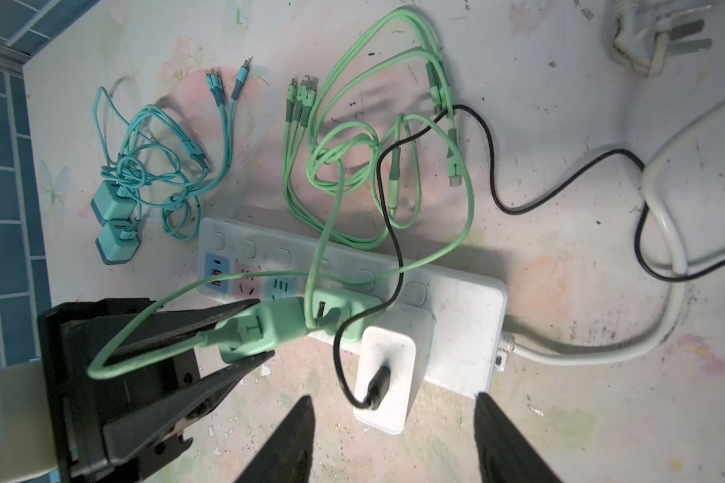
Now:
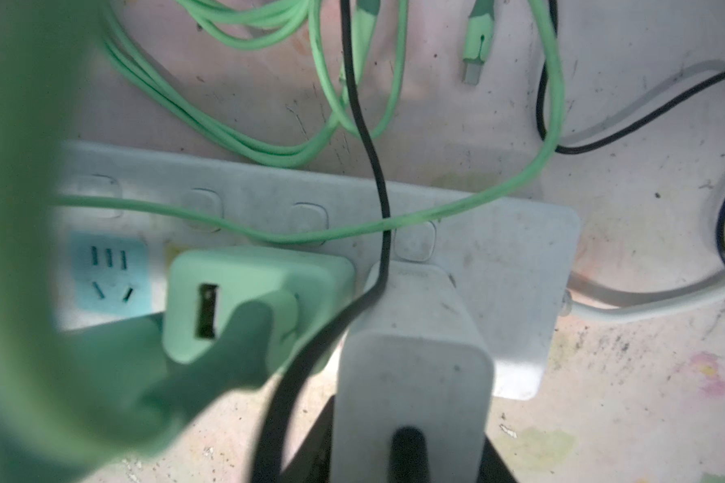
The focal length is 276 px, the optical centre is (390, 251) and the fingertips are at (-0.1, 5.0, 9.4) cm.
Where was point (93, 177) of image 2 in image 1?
[280, 249]
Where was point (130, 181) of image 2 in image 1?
[295, 253]
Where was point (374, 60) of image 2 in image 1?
[405, 186]
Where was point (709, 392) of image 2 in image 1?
[709, 370]
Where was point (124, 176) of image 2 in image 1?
[293, 250]
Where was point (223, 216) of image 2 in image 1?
[329, 272]
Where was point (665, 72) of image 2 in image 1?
[577, 151]
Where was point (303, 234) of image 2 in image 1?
[358, 281]
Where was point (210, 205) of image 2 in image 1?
[325, 267]
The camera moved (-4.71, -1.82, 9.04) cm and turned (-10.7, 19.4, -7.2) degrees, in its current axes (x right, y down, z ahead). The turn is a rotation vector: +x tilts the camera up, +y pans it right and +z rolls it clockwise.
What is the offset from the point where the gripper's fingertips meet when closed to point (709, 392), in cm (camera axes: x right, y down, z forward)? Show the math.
Match in image 1: (709, 370)
Lens distortion: small
With the camera's turn undone = (709, 370) rotated by (10.7, -19.4, 7.2) degrees = (529, 315)
Parallax in x = 529 - 709 = -180 px
Pixels from centre = 529 - 390 = 139 px
Depth = (focal length × move right - pixels from centre × move ahead) / parallax = (276 × (-4.71) - 139 × 9.04) / (-180) = (-1299.96 - 1256.56) / (-180) = -2556.52 / (-180) = 14.2 cm
Right of the camera ≈ 16.6 cm
Down from the camera ≈ 6.8 cm
From the fingertips = (right, down, depth) - fingertips = (16.6, 6.8, 14.2) - (-0.1, 5.0, 9.4) = (16.7, 1.8, 4.8) cm
Between the fingers? no
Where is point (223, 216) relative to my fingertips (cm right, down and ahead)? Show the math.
Match in image 1: (329, 272)
Lens distortion: small, but non-square pixels can throw off triangulation
Estimated depth ≈ 11.1 cm
Right of the camera = (x - centre x) × depth / focal length = (223 - 390) × 11.1 / 276 = -6.7 cm
Down from the camera = (y - centre y) × depth / focal length = (216 - 251) × 11.1 / 276 = -1.4 cm
From the fingertips = (right, down, depth) - fingertips = (-6.7, -1.4, 11.1) - (-0.1, 5.0, 9.4) = (-6.6, -6.4, 1.7) cm
Between the fingers? no
